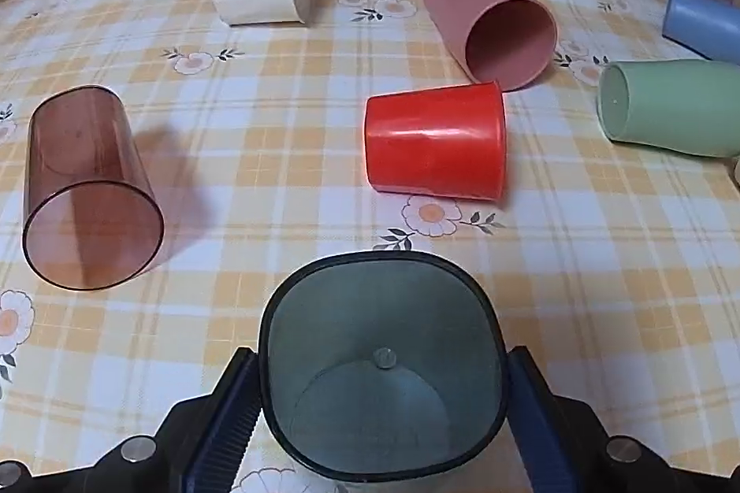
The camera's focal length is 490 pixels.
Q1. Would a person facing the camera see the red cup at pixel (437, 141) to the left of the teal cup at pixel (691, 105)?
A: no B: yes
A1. A

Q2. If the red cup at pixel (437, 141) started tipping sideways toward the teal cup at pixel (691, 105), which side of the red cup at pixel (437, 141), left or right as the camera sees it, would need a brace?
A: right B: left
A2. A

